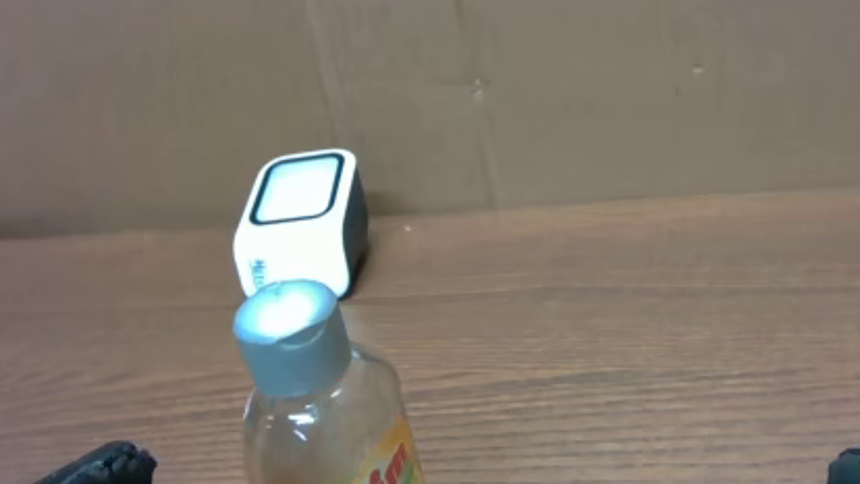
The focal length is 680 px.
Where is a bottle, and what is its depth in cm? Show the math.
Pixel: (331, 451)
Endpoints: (250, 481), (409, 433)
Apparent size = √((409 - 250)² + (481 - 433)²) = 166 px
Physical size ≈ 5.1 cm
Distance from the camera = focal length · physical size / apparent size = 680 · 5.1 / 166 = 20.9 cm
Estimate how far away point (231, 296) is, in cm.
57.7
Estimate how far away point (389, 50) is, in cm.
61.5
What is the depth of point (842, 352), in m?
0.390
